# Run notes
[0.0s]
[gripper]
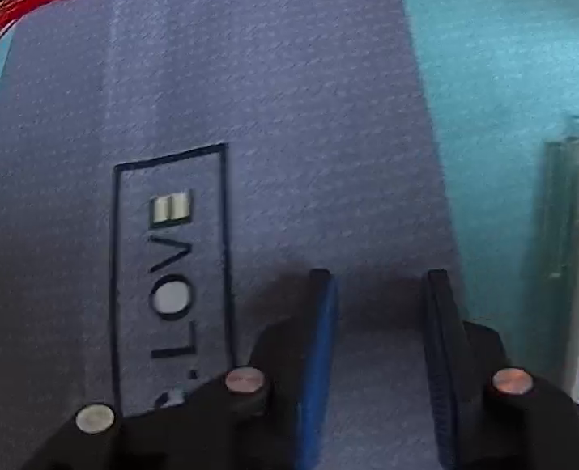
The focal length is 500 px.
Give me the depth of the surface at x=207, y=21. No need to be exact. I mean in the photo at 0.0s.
17 cm
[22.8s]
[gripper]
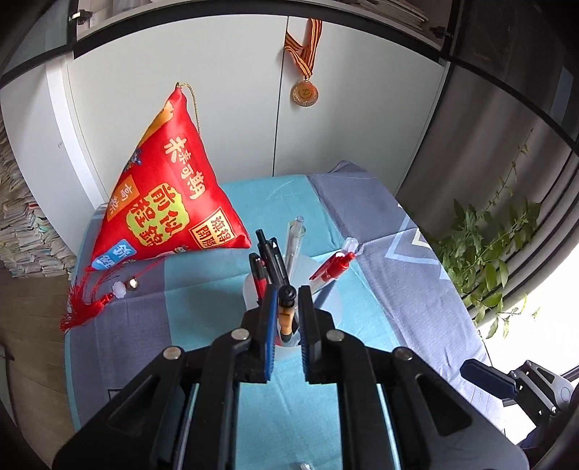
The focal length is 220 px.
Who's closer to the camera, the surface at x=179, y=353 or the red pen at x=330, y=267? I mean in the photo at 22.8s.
the surface at x=179, y=353
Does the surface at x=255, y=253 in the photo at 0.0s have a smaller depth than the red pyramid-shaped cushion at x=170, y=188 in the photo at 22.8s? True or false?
true
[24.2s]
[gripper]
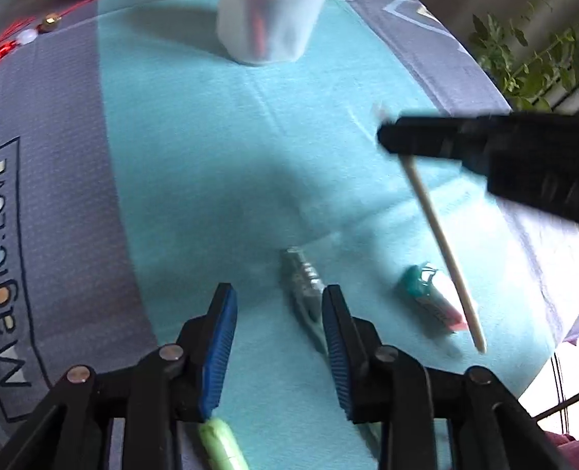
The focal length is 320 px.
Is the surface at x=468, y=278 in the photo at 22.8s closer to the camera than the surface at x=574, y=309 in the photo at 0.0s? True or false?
false
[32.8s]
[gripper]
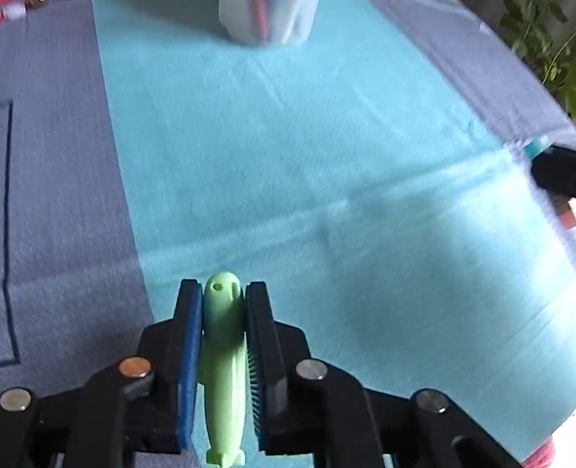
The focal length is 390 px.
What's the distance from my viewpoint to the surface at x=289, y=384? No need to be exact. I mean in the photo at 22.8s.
19 cm
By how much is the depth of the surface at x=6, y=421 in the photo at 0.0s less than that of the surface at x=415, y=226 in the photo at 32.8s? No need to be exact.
7 cm
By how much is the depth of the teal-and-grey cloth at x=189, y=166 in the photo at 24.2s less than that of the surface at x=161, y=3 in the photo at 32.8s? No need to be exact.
10 cm
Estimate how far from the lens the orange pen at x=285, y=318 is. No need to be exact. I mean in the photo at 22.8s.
13 cm
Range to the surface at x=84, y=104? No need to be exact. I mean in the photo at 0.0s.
17 cm
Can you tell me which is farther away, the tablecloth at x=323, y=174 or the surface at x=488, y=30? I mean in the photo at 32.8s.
the surface at x=488, y=30
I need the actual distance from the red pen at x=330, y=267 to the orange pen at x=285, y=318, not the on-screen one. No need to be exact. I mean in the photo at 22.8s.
4 cm
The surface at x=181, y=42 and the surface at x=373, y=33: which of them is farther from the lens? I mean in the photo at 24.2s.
the surface at x=373, y=33
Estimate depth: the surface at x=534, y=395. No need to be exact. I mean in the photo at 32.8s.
17 cm
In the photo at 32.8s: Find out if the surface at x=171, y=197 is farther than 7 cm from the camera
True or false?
true
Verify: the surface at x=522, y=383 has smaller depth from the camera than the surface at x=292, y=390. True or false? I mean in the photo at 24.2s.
false
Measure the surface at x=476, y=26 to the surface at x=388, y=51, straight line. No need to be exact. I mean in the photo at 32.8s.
17 cm
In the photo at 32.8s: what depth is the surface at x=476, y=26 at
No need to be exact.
36 cm
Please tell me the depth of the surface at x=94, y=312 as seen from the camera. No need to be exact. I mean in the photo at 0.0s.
14 cm
